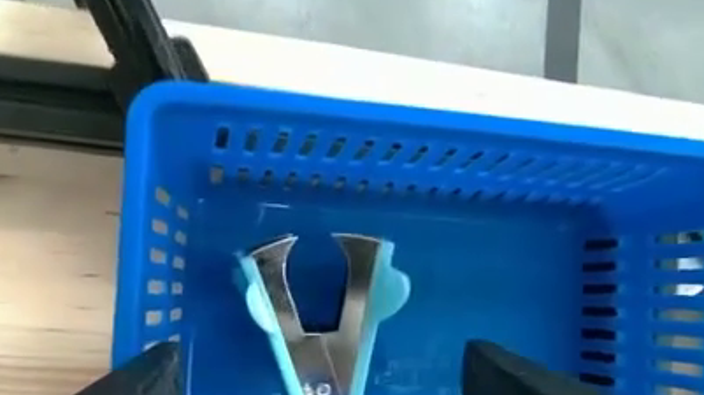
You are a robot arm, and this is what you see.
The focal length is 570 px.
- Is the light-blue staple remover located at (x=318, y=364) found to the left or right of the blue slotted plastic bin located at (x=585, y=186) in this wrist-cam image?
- Left.
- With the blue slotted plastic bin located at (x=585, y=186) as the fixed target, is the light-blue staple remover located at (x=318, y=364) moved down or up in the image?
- Up.
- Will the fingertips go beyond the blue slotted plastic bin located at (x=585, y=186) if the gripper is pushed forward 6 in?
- Yes.
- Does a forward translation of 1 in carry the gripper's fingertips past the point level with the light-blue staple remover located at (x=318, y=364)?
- No.
